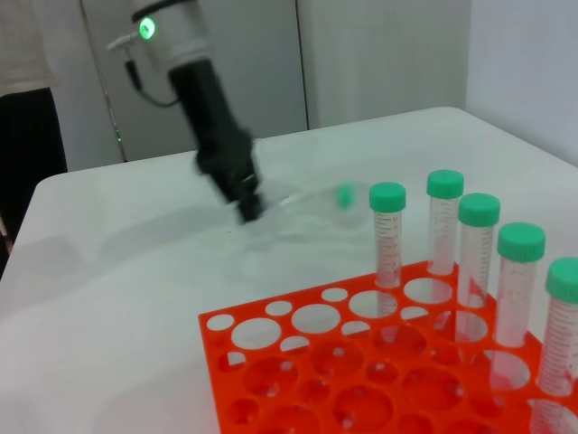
<question>How far from the camera would you say the spot at (42, 297) is in cm? A rough figure will do.</question>
<answer>48 cm</answer>
<question>If you measured from the camera, how much farther would the spot at (297, 24) be than the spot at (219, 404) in cm? A rough figure will do.</question>
<answer>119 cm</answer>
<question>Tell me if the spot at (264, 21) is farther away than the spot at (402, 41).</question>
<answer>yes</answer>
<question>Need depth of the spot at (234, 242) from the camera. Use cm. A rough figure will do.</question>
<answer>54 cm</answer>
<question>If I'm looking through this camera, how far away is the spot at (275, 162) in cm? A rough figure will do.</question>
<answer>71 cm</answer>
